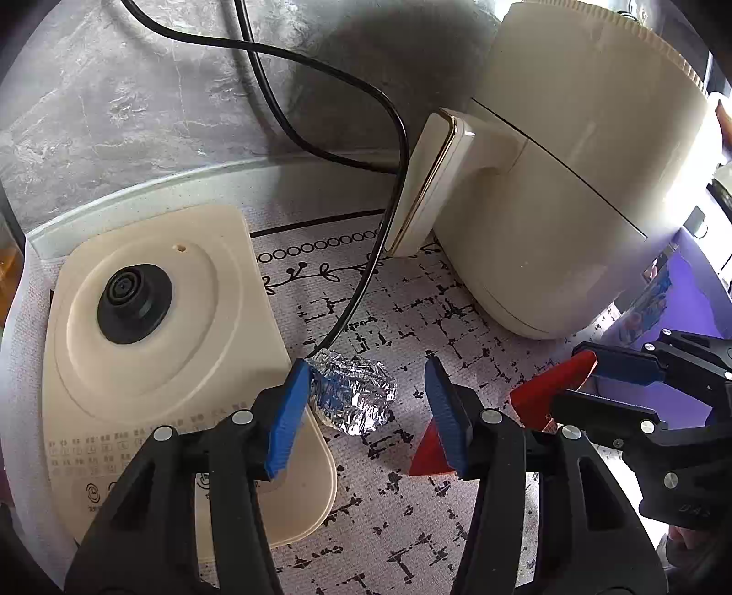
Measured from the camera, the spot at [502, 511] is 0.04 m away.
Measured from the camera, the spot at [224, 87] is 0.14 m away.
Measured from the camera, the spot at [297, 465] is 0.10 m away.
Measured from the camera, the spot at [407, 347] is 0.19 m away.
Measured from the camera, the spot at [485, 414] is 0.08 m away.
